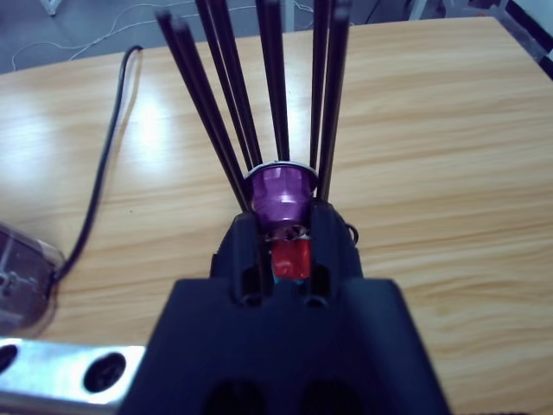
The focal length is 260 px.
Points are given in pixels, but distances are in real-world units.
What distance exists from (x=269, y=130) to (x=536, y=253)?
11.89 inches

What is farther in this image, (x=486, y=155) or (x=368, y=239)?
(x=486, y=155)

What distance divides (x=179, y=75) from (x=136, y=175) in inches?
6.87

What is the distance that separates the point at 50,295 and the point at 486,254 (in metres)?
0.397

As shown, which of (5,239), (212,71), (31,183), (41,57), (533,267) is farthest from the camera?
(41,57)

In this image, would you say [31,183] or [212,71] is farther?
[212,71]

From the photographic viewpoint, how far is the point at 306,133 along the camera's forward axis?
1.017 ft

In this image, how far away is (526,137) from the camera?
0.983 ft

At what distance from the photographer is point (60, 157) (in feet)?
0.996

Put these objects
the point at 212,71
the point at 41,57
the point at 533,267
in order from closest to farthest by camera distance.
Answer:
the point at 533,267 < the point at 212,71 < the point at 41,57

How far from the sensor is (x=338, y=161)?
0.952 feet

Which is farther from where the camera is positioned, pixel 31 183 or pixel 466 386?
pixel 31 183

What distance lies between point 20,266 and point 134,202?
10.6cm

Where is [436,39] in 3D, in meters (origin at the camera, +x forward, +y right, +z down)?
(0.390, 0.236, -0.279)

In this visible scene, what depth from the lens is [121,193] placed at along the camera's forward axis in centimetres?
27.9

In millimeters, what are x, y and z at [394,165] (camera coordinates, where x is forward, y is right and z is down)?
(285, 123, -60)

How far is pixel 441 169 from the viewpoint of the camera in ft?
0.922

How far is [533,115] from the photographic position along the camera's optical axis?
0.316 metres

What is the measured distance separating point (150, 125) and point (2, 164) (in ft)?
0.614

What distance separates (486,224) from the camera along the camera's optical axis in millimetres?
251

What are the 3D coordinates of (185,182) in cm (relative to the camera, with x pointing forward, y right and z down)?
(28.3, -10.9, -4.1)

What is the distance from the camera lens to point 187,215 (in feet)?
0.866

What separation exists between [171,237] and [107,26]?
2569mm
